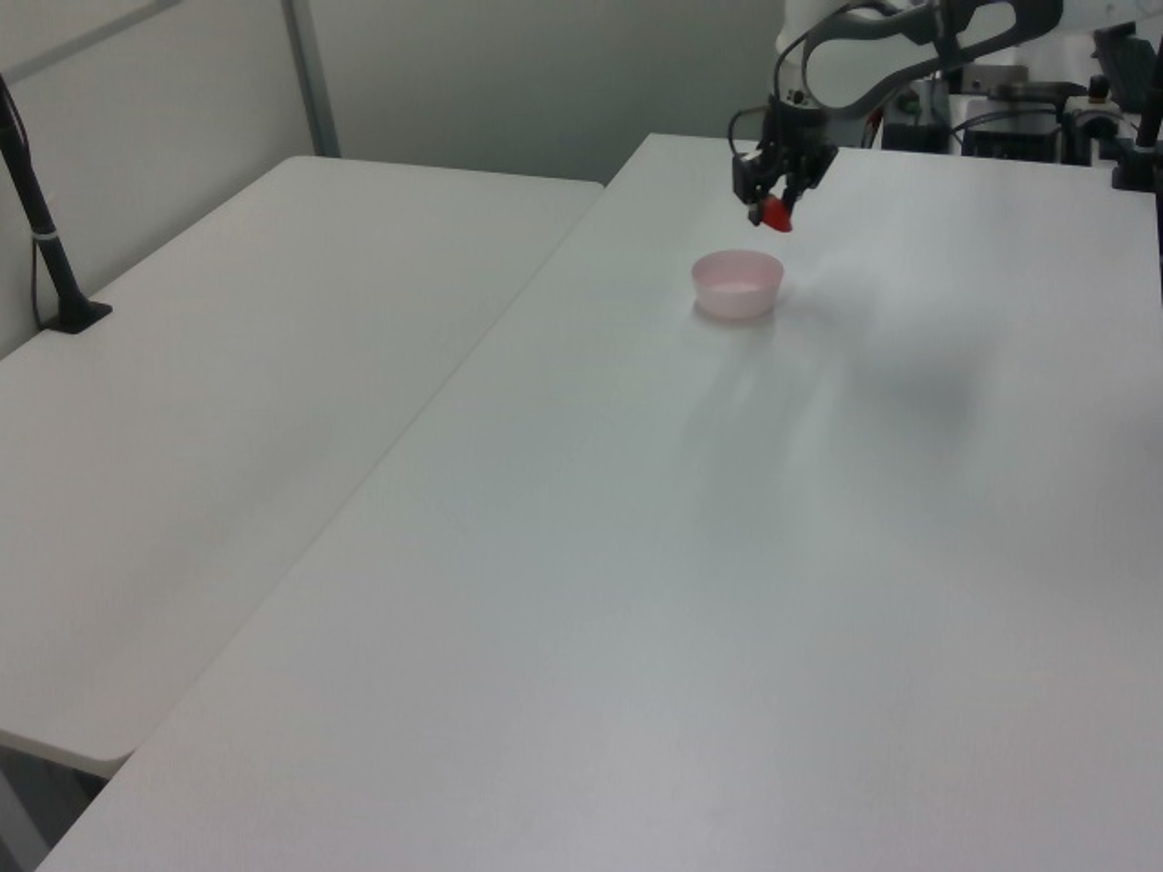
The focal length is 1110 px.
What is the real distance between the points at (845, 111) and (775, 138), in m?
0.181
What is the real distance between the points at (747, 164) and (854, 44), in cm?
25.0
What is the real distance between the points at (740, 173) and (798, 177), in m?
0.076
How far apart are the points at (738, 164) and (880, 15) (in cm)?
26.6
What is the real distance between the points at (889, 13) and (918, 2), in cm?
5.0
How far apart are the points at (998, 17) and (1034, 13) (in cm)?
3.1
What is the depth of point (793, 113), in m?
1.256
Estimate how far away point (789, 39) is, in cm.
120.8
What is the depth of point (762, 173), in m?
1.349
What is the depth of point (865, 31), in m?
1.062
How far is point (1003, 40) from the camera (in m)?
0.998
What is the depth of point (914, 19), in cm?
103.0
